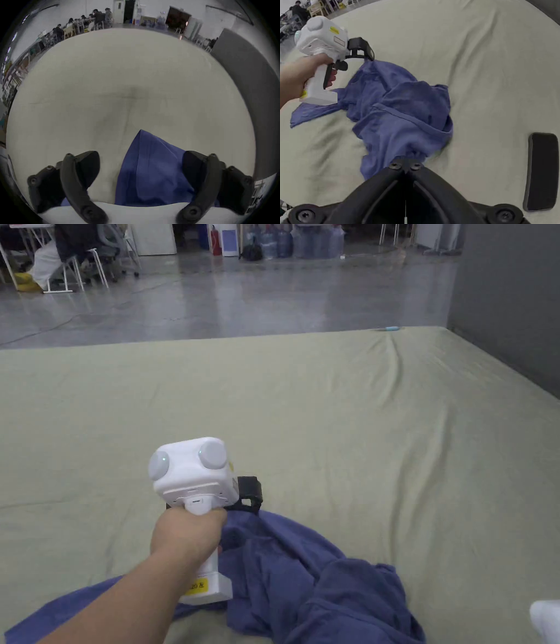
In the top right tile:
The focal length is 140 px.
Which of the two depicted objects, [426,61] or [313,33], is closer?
[313,33]

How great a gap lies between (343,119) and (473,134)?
0.315 metres

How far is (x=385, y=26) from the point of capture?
60.5cm

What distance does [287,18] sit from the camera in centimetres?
338.3

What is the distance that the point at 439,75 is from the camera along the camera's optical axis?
14.35 inches

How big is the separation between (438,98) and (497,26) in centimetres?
42.0

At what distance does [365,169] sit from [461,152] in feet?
0.597

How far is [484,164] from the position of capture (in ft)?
0.773

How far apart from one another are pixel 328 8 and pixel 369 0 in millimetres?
2103

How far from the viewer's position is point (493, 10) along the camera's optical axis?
51.4 cm

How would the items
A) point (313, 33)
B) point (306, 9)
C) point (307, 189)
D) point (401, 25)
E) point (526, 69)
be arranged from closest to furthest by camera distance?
point (313, 33), point (307, 189), point (526, 69), point (401, 25), point (306, 9)

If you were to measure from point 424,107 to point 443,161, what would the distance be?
0.109 meters

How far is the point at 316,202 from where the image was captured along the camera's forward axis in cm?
23.4

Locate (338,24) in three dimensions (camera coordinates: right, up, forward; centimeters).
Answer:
(-65.2, 69.9, 87.9)

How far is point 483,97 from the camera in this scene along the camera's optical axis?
12.07 inches

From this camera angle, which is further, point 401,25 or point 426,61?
point 401,25

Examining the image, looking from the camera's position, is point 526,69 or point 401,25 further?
point 401,25

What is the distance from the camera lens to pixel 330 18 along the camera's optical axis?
3247mm

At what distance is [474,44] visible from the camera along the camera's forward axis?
407mm

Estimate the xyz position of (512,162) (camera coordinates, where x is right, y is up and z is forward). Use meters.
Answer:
(0.171, -0.097, 0.224)

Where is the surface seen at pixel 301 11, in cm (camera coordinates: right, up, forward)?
(-432.4, 360.6, 311.3)

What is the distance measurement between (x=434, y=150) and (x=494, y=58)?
30.2 centimetres

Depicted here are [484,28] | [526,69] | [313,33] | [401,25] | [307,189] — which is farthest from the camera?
[401,25]
